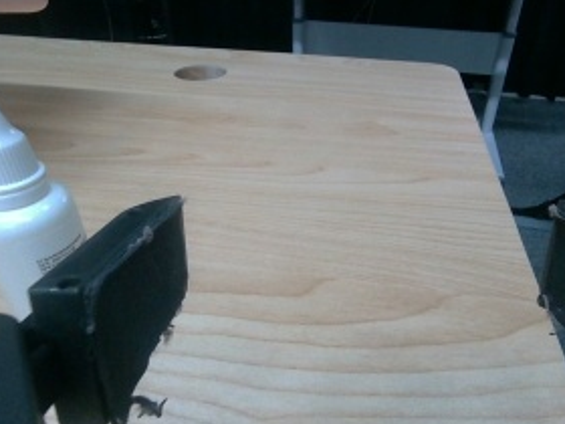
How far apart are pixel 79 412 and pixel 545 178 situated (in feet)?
5.319

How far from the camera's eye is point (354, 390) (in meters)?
0.146

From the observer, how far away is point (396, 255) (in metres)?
0.202

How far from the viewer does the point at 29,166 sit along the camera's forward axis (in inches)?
5.71

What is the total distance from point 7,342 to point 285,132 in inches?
10.48

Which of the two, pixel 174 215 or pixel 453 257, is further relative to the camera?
pixel 453 257

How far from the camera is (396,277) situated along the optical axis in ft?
0.623

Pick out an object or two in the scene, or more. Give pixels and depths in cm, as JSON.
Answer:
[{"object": "small white dropper bottle", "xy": [19, 219], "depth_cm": 14.5}, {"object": "wooden table", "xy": [317, 210], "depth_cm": 23.3}]

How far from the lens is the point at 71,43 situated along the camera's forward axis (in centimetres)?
51.8

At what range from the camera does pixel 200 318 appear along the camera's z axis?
174mm

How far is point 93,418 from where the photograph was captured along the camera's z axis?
0.069 metres

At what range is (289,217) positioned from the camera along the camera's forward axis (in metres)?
0.228

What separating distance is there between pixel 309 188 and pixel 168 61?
11.21 inches

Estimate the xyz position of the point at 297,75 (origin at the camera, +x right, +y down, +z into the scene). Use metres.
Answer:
(0.015, -0.131, 0.419)

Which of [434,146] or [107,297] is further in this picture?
[434,146]

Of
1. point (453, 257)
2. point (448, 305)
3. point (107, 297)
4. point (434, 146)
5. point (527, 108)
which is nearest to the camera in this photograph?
point (107, 297)

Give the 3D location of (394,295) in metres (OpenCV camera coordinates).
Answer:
(0.047, 0.035, 0.181)

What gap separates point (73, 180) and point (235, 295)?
0.138 metres
